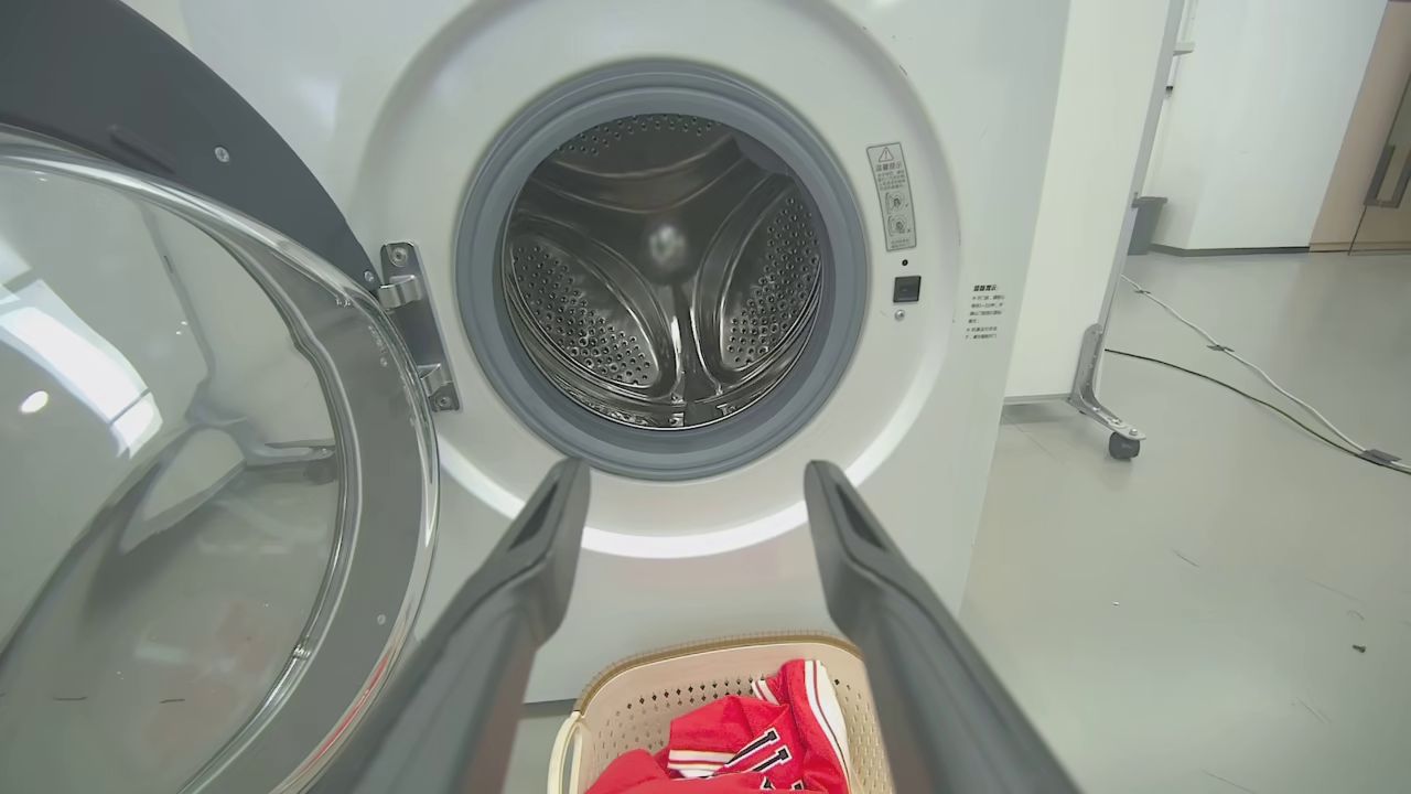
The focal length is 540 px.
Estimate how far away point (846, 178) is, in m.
0.413
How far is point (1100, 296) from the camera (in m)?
1.111
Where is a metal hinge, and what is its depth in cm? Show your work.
Location: (404, 301)
Opposite edges: (389, 244), (436, 410)
Span in the image = sqrt((436 - 389)^2 + (410 - 244)^2) = 173 px
True span: about 14.1 cm
Distance = focal length * true span / span in the image = 540 * 14.1 / 173 = 44.0 cm
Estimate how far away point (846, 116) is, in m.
0.391
